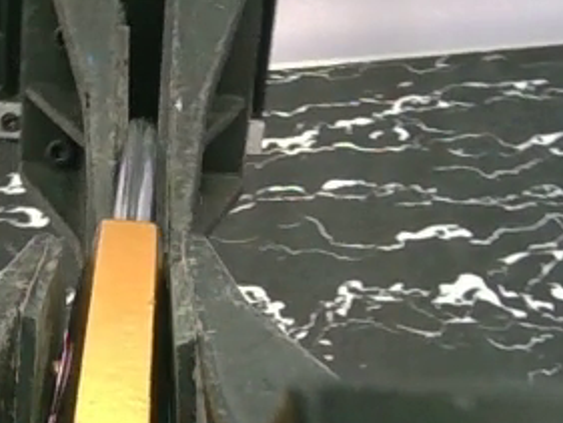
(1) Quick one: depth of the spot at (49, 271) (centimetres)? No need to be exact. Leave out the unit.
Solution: 12
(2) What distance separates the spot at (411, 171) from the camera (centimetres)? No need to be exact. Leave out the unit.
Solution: 70
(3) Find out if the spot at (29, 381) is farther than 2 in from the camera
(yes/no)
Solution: yes
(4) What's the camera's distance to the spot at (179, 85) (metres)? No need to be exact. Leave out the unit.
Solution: 0.18
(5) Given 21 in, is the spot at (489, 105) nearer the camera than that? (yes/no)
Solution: no
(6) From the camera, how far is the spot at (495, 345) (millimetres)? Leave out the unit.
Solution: 594
